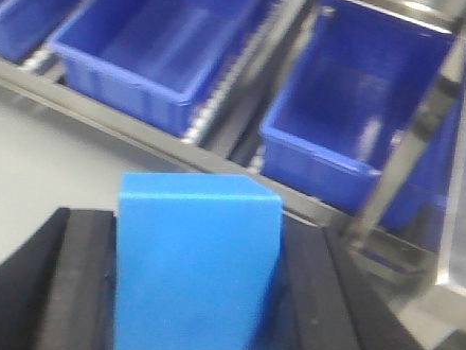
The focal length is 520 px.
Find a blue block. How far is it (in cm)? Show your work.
Position in the image: (198, 234)
Opposite edges: (117, 264), (273, 269)
Apparent span = sqrt((273 - 117)^2 + (269 - 264)^2) = 156 px
Physical span: about 3.1 cm
Depth = focal length * physical span / apparent span = 520 * 3.1 / 156 = 10.3 cm
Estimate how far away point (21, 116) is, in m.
1.361
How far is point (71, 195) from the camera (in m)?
1.260
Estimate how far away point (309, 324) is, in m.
0.084
